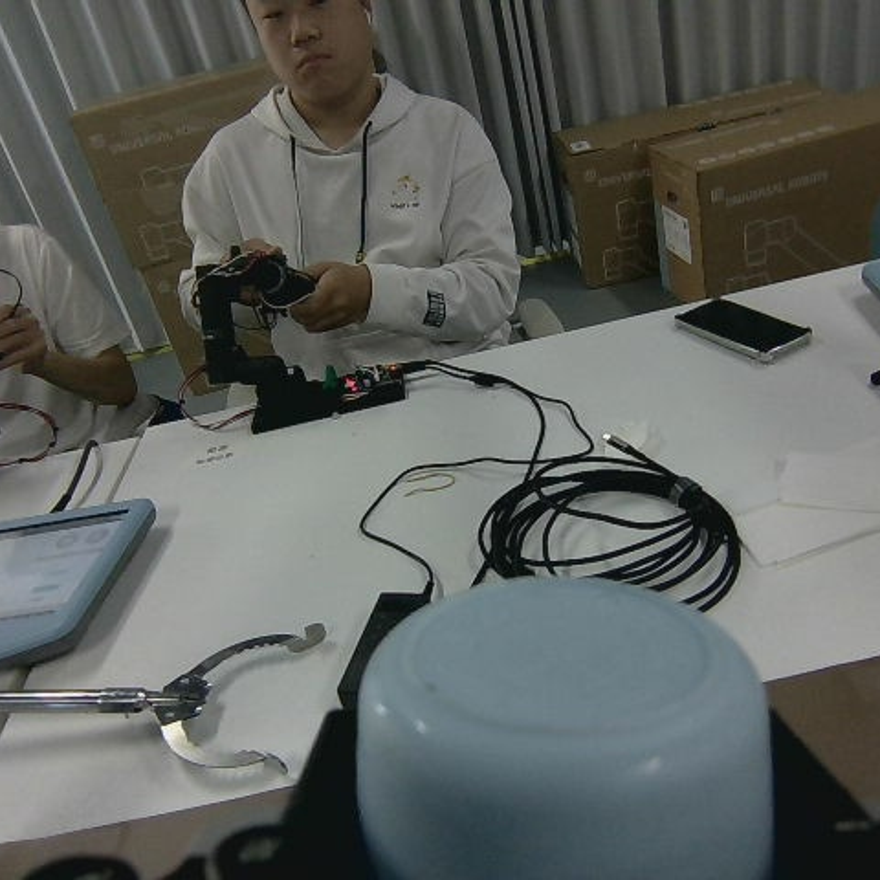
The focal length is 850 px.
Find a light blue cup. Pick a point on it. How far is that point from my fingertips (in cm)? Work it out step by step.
Where the fingertips would meet: at (550, 747), depth ≈ 16.0 cm
Light blue cup: at (560, 725), depth ≈ 10.7 cm
Ahead = object depth − fingertip depth = 10.7 − 16.0 = -5.3 cm
Right of the fingertips ≈ -0.3 cm
Down from the fingertips ≈ -2.2 cm
Distance = √(ahead² + right² + down²) = √((-5.3)² + (-0.3)² + (-2.2)²) = 5.7 cm
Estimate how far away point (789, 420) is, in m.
0.870
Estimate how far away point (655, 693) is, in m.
0.113
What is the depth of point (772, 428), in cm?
86.3
